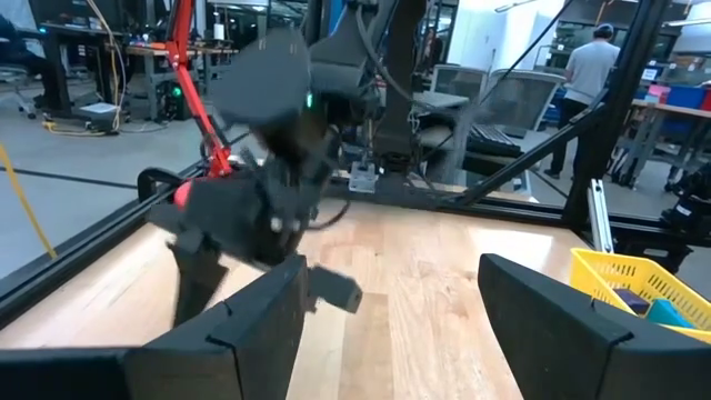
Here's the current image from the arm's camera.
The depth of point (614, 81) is 0.597 metres.
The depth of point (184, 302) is 0.281 metres.
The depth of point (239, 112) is 0.222 metres.
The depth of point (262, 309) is 0.071 metres.
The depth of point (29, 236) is 1.775 metres.
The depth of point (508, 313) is 0.089 metres.
